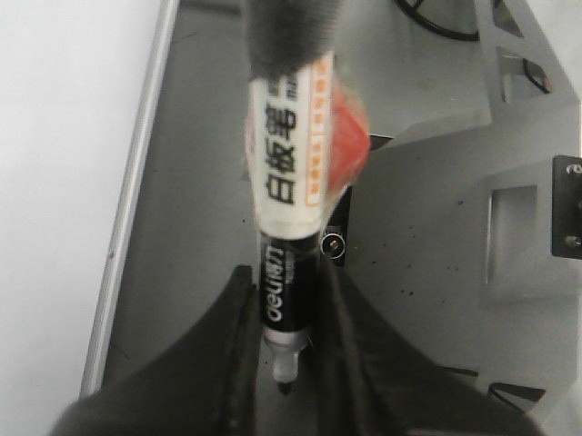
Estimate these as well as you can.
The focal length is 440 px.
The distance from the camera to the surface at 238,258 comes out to 102.1 cm.
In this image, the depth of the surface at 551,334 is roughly 41.3 cm.
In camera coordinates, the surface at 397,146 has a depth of 74.5 cm.
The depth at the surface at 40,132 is 30.3 cm.
